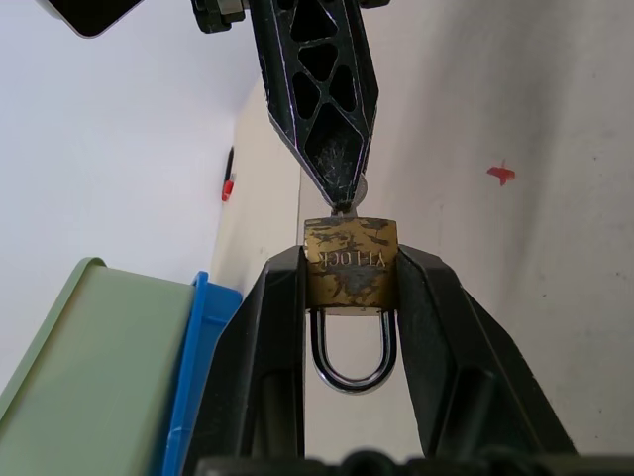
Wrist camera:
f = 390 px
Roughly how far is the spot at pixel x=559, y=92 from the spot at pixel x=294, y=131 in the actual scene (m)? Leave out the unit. 0.113
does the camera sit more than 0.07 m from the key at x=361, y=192 yes
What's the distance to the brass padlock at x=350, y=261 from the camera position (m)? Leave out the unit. 0.091
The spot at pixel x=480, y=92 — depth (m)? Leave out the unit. 0.189
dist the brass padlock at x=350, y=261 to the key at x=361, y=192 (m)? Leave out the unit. 0.023
